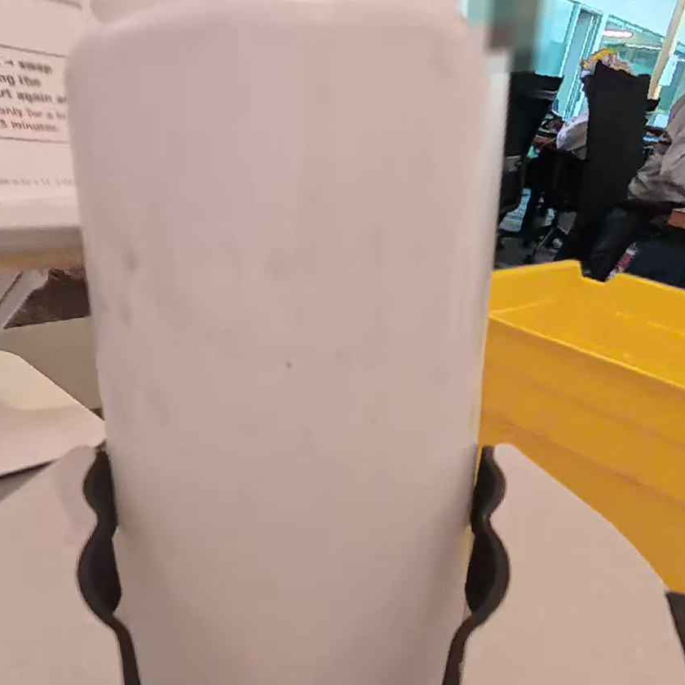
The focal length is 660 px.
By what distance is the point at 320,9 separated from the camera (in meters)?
0.089

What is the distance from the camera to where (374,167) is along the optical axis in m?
0.093

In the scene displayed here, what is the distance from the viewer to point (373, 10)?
0.295 feet

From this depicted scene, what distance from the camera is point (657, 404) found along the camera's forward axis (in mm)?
298

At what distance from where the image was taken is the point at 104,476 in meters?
0.110
